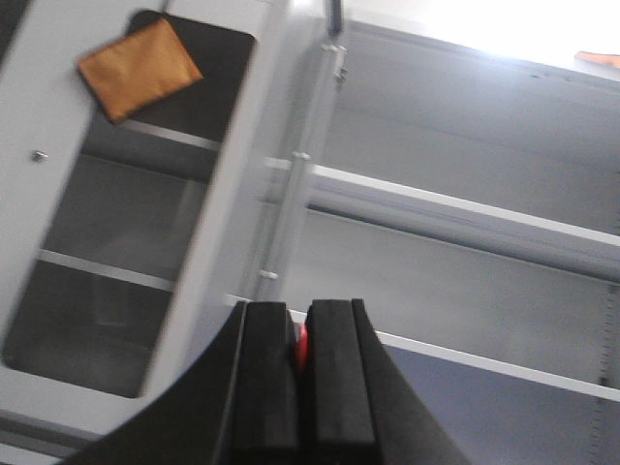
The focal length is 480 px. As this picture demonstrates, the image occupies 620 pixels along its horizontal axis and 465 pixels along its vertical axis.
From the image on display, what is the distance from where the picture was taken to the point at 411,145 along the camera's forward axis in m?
1.269

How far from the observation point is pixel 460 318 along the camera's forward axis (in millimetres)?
1205

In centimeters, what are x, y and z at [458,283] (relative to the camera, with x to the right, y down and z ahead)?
(40.4, 18.4, 122.0)

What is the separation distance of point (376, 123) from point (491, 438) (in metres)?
0.814

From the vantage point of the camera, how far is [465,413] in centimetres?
115.5

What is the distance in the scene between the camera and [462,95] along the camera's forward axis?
2.994ft

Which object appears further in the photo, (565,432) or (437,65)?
(565,432)

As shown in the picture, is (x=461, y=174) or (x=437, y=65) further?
(x=461, y=174)

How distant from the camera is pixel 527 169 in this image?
1261mm

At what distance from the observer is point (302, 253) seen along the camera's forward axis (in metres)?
1.205

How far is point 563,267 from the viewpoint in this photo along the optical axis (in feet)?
3.941

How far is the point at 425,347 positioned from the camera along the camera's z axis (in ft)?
2.685

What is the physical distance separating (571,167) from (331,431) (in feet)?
4.467

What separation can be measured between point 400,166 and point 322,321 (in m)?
1.176

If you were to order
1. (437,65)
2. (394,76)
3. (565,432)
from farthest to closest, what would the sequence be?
(565,432) > (394,76) > (437,65)

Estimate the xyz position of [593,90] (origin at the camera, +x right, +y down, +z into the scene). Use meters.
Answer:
(0.474, -0.194, 0.778)

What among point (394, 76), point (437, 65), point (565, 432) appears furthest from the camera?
point (565, 432)

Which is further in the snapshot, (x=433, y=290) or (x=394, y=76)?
(x=433, y=290)

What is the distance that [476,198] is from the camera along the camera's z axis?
4.080 feet

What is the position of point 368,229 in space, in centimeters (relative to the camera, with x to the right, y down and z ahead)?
(17.8, 4.7, 123.1)

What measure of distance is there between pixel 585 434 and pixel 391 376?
134.1 centimetres

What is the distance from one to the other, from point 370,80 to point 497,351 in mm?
744

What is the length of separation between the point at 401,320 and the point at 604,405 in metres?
0.480
